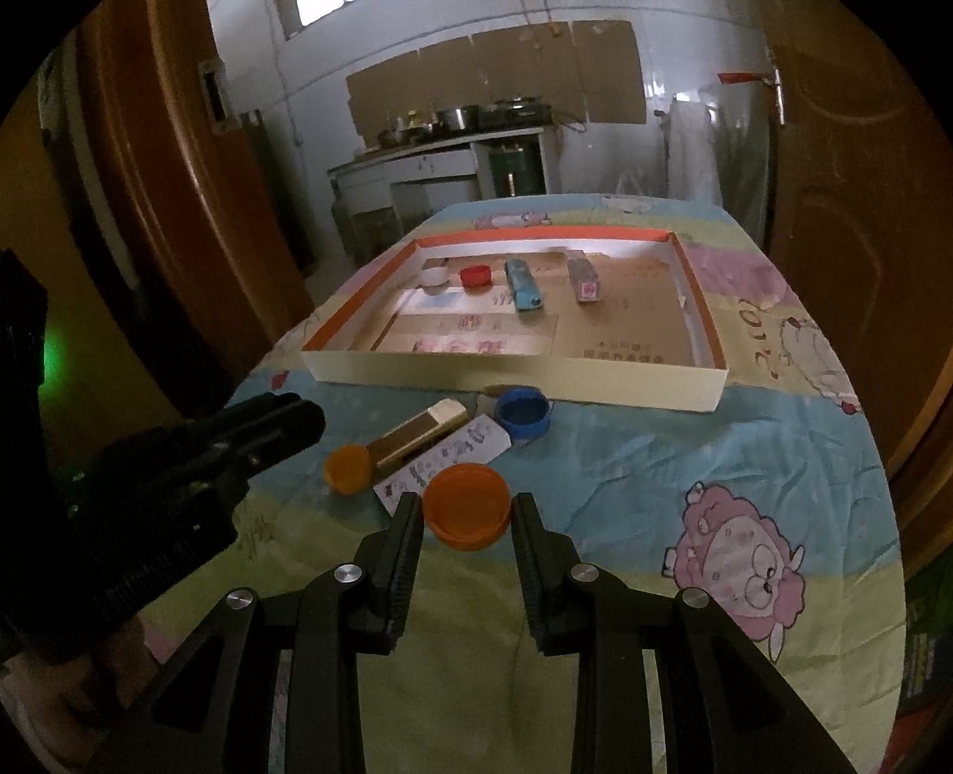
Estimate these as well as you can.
Query: To push the blue cap @ 523,411 away from the orange cap @ 346,468, which side of the blue cap @ 523,411 does my hand go on, right or left, from the camera's view? Answer in JSON.
Result: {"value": "left"}
Query: If this photo were mirrored top-to-bottom, would the orange cap @ 346,468 appear on the left or right of the blue cap @ 523,411? Answer in JSON.
Result: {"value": "left"}
